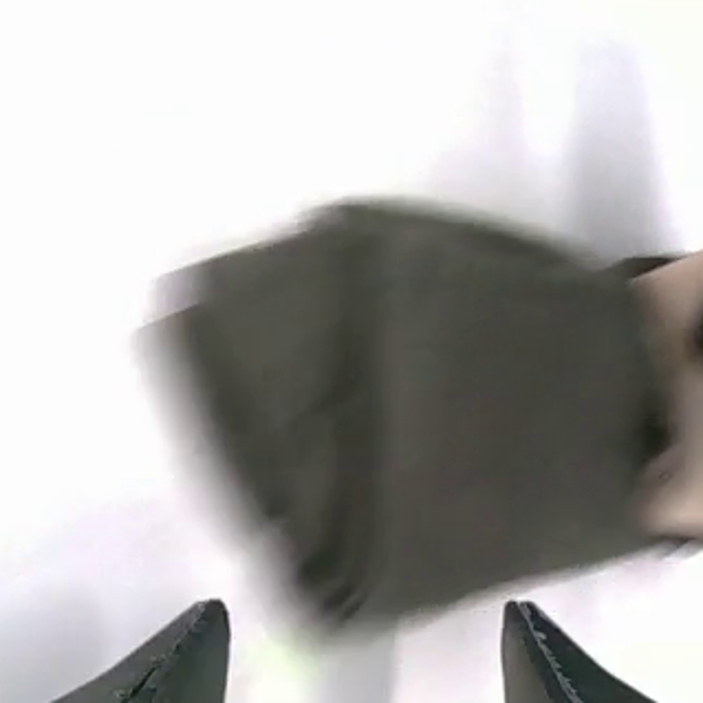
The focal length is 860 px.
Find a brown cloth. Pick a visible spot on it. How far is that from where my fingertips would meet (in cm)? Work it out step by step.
Where the fingertips would meet: pixel (370, 618), depth: about 14.8 cm
Brown cloth: pixel (435, 393), depth: about 21.5 cm
Forward = object depth - fingertip depth = 21.5 - 14.8 = 6.7 cm
Right of the fingertips: about 1.3 cm
Down from the fingertips: about -4.5 cm
Straight-line distance = sqrt(forward^2 + right^2 + down^2) = sqrt(6.7^2 + 1.3^2 + (-4.5)^2) = 8.2 cm
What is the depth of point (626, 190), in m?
0.26
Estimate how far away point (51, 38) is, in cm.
18.0
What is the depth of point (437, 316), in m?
0.22
